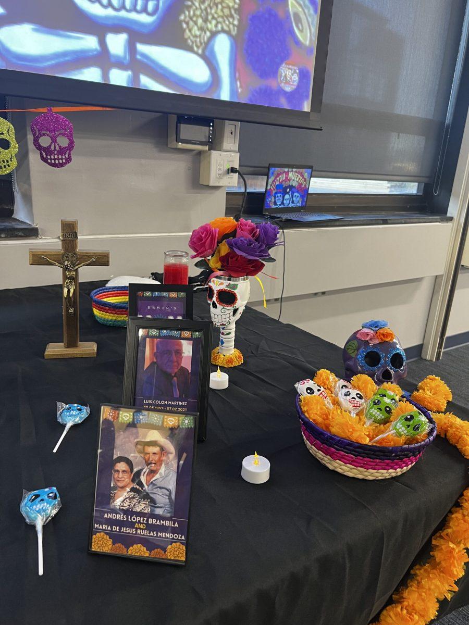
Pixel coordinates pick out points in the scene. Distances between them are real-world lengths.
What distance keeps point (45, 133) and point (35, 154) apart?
281 mm

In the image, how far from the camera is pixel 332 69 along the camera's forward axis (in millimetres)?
2414

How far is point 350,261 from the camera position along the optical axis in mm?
2607

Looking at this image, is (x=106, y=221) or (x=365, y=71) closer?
(x=106, y=221)

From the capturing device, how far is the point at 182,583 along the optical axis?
1.68 ft

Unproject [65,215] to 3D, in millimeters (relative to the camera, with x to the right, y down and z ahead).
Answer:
(-638, -368, 1736)

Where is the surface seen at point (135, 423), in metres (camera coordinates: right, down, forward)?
(-0.12, 0.14, 0.56)

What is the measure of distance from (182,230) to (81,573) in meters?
1.64

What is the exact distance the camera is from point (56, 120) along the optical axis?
138 cm

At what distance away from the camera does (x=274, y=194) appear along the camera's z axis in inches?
90.7

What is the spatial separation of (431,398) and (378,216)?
2.12 m

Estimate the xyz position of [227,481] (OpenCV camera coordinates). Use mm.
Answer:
(-10, 250, 679)

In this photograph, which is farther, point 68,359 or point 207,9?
point 207,9

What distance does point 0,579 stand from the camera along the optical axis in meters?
0.50

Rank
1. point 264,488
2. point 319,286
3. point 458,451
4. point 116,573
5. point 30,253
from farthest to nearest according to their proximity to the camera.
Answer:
point 319,286 → point 30,253 → point 458,451 → point 264,488 → point 116,573

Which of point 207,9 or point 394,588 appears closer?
point 394,588

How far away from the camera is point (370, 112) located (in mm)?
2664

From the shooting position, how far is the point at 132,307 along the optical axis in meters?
1.04

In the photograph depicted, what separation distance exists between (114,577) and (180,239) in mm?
1576

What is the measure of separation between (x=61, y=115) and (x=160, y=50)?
0.46 metres

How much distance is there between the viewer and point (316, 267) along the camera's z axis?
2475 millimetres

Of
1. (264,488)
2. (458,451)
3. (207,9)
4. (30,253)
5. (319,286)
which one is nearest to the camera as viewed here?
(264,488)

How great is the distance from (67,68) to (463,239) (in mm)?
2662
